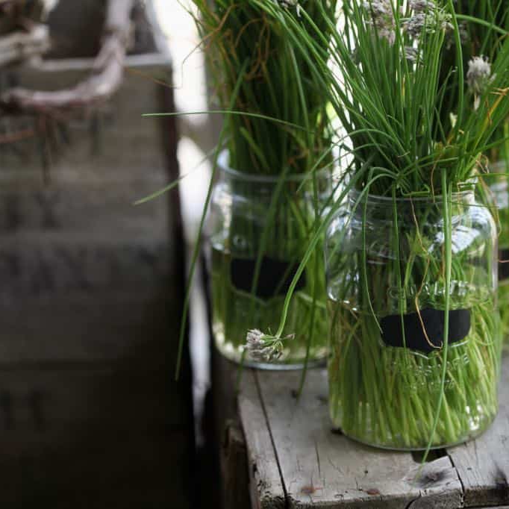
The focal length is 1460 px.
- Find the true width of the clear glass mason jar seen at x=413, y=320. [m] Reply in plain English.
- The clear glass mason jar seen at x=413, y=320 is approximately 0.113m in width.
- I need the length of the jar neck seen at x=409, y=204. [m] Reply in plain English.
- Taking its longest dimension, the jar neck seen at x=409, y=204 measures about 0.083m.
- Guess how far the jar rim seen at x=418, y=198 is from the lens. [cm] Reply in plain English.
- Seen from the camera, the jar rim seen at x=418, y=198 lies at a depth of 95.1cm.
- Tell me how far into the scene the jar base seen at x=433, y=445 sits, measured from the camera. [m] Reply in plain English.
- The distance from the camera to the jar base seen at x=433, y=445 is 1.007m.
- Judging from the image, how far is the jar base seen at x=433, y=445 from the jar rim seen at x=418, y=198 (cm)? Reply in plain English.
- The straight-line distance between the jar base seen at x=433, y=445 and the jar rim seen at x=418, y=198 is 17.8cm.
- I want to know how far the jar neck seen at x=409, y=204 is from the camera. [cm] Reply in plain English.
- The depth of the jar neck seen at x=409, y=204 is 95.4cm.
